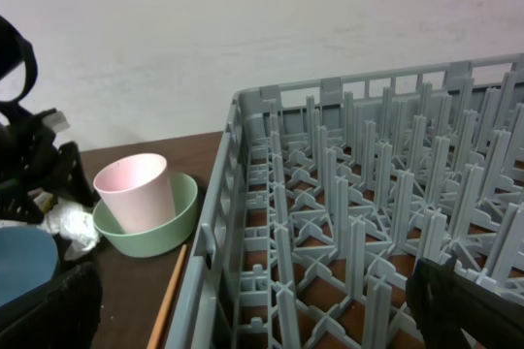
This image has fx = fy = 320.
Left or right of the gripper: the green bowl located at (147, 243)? left
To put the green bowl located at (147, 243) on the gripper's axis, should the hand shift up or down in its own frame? down
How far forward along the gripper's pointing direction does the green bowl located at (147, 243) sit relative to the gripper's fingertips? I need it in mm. 186
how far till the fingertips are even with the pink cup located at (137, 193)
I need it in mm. 192
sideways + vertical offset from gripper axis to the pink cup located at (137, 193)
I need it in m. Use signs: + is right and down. [-0.108, 0.071]
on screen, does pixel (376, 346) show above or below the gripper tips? below
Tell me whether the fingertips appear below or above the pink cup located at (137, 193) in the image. below
